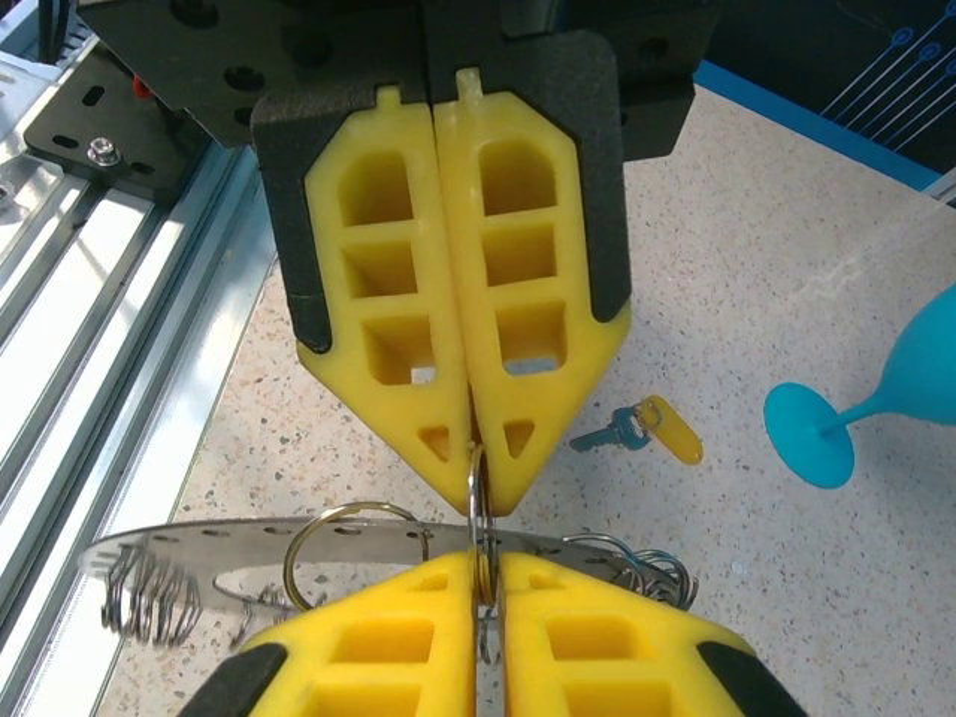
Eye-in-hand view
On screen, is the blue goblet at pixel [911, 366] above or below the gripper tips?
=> above
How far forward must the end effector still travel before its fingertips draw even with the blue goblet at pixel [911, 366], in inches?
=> 8.1 inches
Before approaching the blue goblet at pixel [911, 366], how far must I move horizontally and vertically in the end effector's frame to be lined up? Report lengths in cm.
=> right 22.5 centimeters; down 6.4 centimeters
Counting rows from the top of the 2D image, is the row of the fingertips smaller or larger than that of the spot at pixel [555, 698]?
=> smaller
